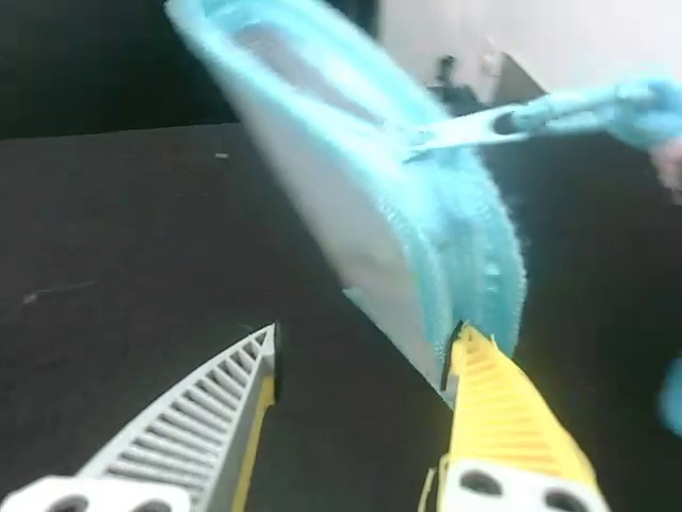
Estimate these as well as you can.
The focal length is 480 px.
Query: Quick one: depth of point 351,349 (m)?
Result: 0.306 m
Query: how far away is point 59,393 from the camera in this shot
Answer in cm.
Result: 28.6 cm
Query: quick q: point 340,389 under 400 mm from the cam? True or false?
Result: true
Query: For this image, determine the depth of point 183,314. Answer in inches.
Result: 12.8 in
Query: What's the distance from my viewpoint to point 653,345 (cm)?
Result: 30.8 cm
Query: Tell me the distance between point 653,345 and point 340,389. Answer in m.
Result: 0.201 m
